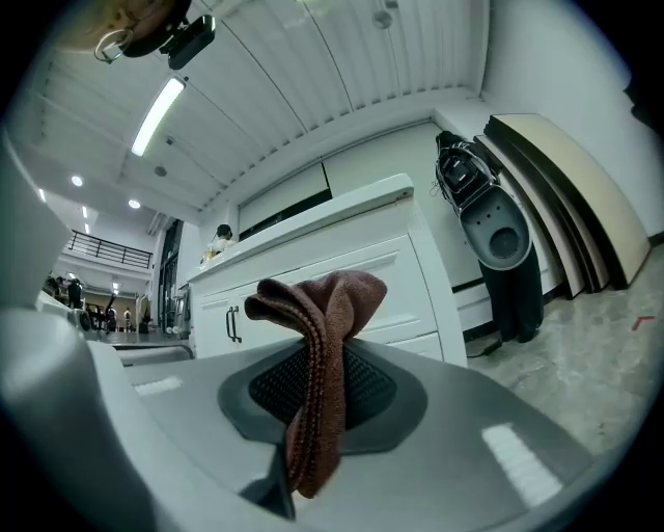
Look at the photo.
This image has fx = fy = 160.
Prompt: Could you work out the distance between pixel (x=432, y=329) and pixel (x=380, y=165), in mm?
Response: 1940mm

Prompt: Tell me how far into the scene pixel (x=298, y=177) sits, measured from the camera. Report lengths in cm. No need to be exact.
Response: 218cm

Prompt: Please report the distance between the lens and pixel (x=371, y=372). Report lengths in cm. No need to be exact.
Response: 7cm

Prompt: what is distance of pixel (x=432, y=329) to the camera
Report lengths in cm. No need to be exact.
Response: 28cm

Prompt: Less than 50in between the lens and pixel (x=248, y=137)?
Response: No

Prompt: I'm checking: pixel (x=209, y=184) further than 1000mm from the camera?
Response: Yes

